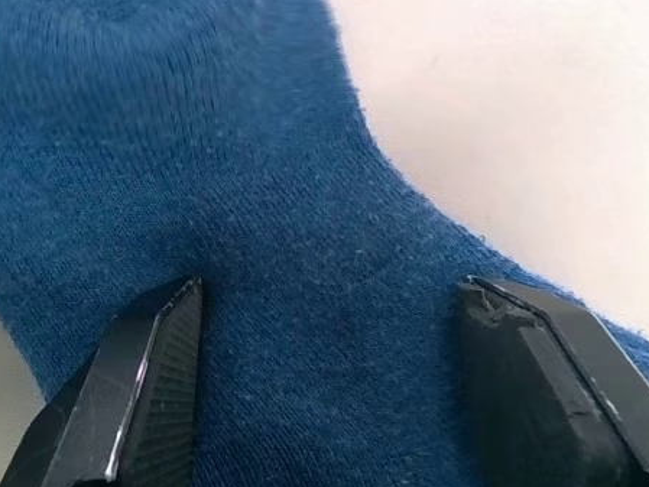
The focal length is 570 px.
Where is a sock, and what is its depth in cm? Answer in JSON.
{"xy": [109, 93], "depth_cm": 9.4}
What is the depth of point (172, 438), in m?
0.07
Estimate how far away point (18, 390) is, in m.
0.09
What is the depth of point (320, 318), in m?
0.09
